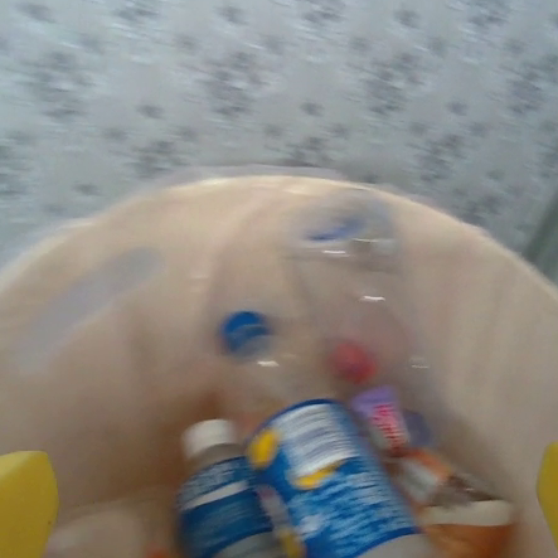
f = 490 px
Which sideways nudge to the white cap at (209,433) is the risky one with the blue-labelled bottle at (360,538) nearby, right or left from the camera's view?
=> right
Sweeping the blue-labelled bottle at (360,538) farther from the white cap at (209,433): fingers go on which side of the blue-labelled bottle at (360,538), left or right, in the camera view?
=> left
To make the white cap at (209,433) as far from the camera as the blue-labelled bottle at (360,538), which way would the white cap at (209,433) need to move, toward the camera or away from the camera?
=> toward the camera
